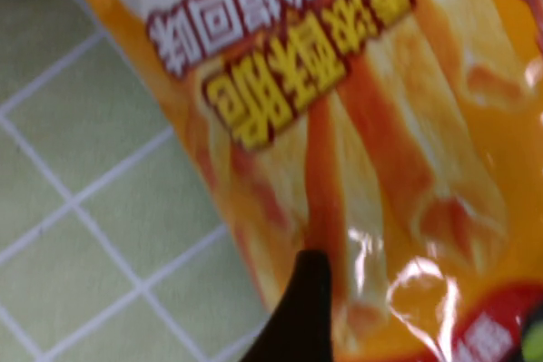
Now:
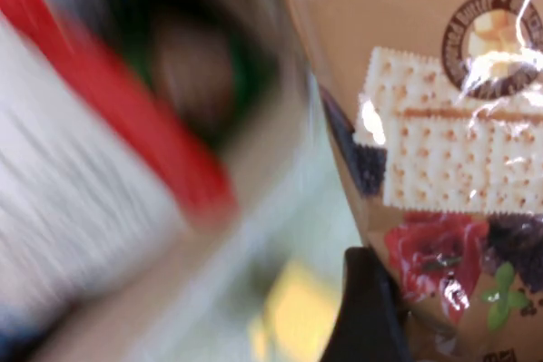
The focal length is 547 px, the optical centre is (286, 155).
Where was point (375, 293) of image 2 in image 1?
on the gripper
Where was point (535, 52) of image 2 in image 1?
out of view
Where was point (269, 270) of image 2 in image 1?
out of view
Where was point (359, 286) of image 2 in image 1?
on the gripper
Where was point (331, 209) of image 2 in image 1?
out of view
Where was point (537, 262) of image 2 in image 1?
moved
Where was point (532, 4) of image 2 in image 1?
out of view
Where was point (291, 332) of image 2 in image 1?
out of view
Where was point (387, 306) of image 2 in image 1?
on the gripper
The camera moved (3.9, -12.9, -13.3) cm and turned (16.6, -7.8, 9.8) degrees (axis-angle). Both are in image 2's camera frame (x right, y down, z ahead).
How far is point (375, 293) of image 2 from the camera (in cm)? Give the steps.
Match in image 1: it moves with the camera, so can't triangulate
Estimated depth ≈ 9.2 cm
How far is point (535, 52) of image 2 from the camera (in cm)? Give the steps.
Match in image 1: out of view, so can't triangulate
Estimated depth ≈ 8.3 cm
